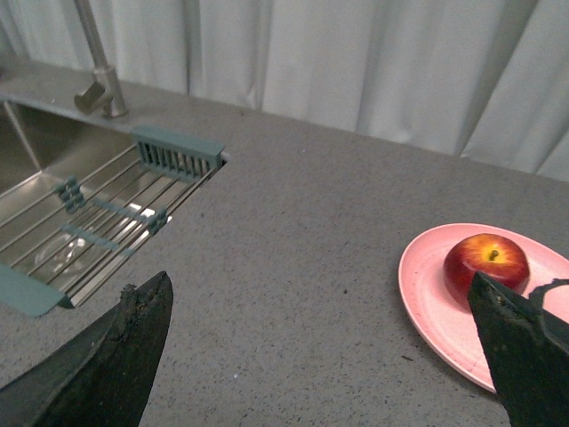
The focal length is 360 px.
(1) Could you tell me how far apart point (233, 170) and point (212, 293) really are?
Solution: 25.9 centimetres.
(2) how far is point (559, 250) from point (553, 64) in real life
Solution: 26.8 centimetres.
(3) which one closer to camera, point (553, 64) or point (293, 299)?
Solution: Point (293, 299).
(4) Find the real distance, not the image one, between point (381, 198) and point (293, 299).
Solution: 23.9 centimetres.
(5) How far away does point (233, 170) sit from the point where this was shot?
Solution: 60.6 centimetres.
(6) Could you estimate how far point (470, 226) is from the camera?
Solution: 46.3 centimetres.
